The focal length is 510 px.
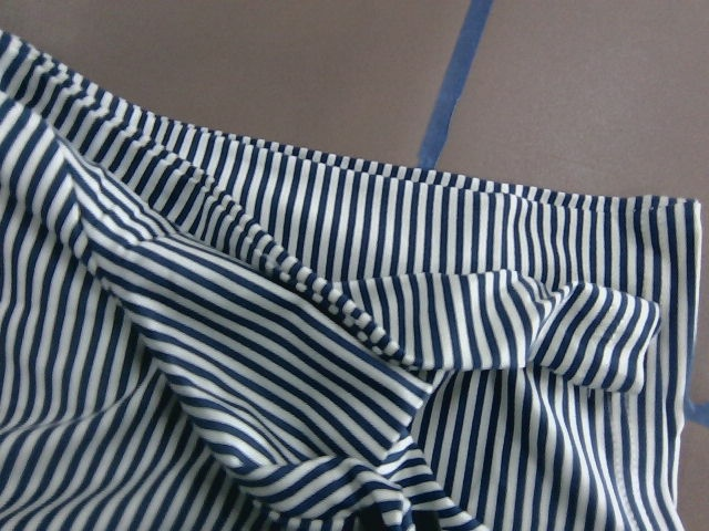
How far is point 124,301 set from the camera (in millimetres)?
176

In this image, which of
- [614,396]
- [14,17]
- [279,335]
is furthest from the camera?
[14,17]

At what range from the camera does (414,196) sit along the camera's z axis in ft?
0.701

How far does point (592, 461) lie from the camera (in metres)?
0.185

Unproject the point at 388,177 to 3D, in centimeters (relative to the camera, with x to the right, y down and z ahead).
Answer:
(1.4, -3.6, 21.5)

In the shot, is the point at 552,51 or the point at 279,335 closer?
the point at 279,335

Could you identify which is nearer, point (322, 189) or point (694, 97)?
point (322, 189)

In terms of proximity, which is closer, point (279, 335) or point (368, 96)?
point (279, 335)

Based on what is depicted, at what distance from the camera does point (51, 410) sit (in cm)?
17.8

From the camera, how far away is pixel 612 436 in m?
0.195

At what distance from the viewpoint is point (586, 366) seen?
189mm

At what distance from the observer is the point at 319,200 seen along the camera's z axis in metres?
0.209

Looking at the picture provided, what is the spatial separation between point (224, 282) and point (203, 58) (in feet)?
0.375

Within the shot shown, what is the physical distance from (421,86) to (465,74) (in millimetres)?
22

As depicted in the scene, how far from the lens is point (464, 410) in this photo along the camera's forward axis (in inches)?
7.71

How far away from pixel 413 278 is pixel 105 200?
0.116m

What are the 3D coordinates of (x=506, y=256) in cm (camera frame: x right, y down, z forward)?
(6.1, -0.3, 20.7)

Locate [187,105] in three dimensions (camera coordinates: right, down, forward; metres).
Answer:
(-0.074, -0.069, 0.224)

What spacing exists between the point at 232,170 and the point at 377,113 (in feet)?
0.226

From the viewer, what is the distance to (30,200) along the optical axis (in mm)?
176

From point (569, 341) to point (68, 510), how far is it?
0.182 metres

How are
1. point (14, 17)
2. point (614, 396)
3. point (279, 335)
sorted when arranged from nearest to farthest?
point (279, 335) < point (614, 396) < point (14, 17)
